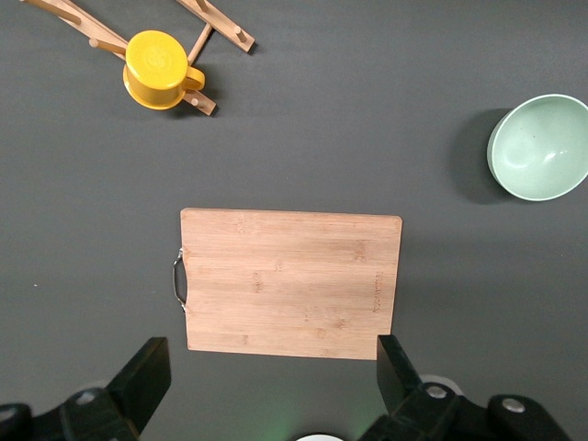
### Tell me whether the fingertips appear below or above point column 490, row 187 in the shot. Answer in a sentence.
The fingertips appear below point column 490, row 187 in the shot.

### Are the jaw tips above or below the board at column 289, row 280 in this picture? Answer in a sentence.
The jaw tips appear below the board at column 289, row 280 in the picture.

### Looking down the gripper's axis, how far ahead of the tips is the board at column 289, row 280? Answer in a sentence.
The board at column 289, row 280 lies ahead of the gripper tips, along the gripper axis, by 15.3 inches.

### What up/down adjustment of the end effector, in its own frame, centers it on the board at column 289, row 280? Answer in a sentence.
In the end effector's frame, the vertical correction needed to align with the board at column 289, row 280 is 2.4 inches down.

